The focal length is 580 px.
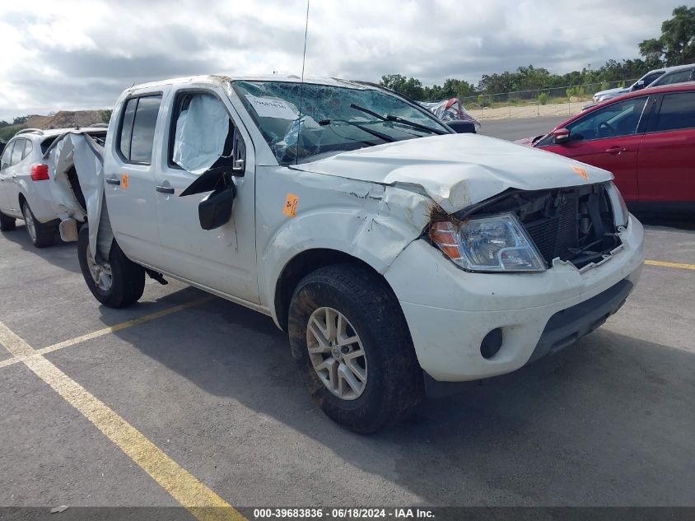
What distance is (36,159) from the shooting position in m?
8.46

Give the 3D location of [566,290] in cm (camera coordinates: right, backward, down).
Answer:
(104, -276, 14)

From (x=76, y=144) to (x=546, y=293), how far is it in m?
4.61

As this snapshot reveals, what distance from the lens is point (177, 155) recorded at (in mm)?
4192

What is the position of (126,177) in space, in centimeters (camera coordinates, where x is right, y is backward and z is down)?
(-175, -463, -66)

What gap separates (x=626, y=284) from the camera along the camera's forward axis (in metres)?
3.28

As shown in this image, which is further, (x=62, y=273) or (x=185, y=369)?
(x=62, y=273)

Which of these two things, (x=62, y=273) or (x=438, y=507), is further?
(x=62, y=273)

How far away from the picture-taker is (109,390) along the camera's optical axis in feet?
12.7

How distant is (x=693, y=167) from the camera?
20.7ft

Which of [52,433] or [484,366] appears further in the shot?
[52,433]

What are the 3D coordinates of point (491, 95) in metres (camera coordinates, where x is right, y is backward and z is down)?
(11.65, -47.27, -13.36)

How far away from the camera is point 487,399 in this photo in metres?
3.44

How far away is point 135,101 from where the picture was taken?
4818 mm

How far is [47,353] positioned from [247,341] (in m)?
1.57

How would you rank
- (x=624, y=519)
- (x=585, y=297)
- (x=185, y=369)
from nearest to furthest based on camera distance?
(x=624, y=519) → (x=585, y=297) → (x=185, y=369)

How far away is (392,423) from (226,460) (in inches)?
34.7

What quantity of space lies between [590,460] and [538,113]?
42468 millimetres

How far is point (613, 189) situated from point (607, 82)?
156 feet

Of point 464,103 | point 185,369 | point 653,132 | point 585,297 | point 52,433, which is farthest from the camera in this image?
point 464,103

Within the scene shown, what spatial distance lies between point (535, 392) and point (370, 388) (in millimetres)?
1169

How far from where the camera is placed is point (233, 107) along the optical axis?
3.68 metres

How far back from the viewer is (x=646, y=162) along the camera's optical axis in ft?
21.9
